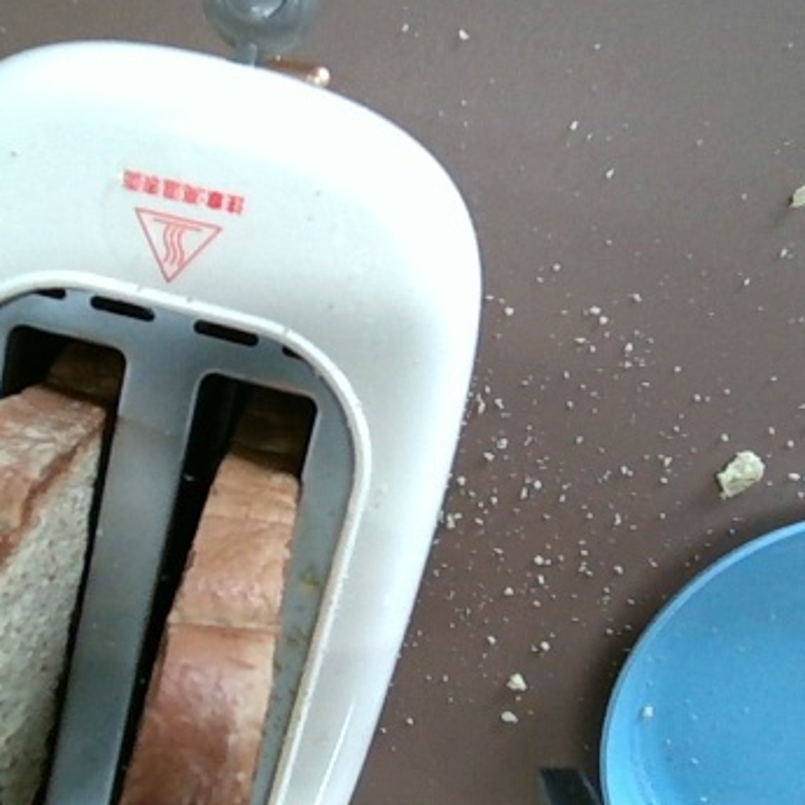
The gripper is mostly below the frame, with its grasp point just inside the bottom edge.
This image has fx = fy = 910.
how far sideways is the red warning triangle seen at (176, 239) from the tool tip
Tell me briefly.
Something like 1.9 centimeters to the left.
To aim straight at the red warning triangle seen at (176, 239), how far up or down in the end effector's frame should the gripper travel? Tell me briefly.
Should be 10.1 centimeters up.
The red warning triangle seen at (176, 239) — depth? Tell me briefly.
About 17.6 centimeters from the camera.
